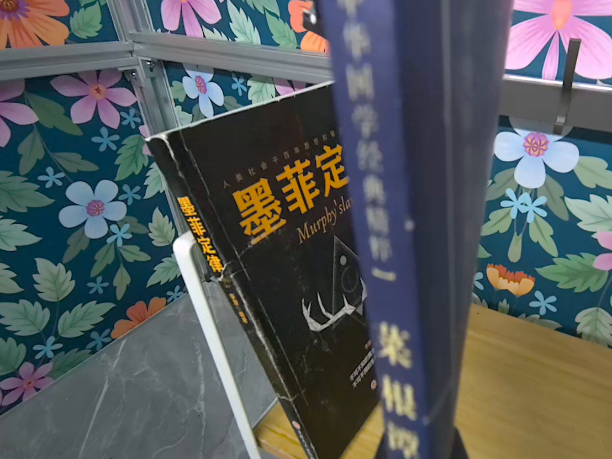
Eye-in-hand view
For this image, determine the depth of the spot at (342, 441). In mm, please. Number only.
255

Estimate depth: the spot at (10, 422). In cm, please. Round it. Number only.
61

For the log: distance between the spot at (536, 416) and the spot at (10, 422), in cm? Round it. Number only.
66

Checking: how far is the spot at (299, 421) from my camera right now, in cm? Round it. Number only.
23

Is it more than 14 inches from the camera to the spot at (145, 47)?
Yes

